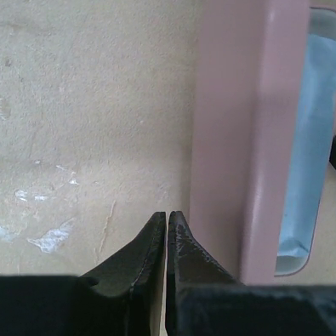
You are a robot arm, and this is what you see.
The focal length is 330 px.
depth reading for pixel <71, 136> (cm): 18.5
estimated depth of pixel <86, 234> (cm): 20.5
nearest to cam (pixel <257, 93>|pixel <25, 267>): pixel <257, 93>
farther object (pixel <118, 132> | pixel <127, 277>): pixel <118, 132>
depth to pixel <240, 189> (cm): 11.7
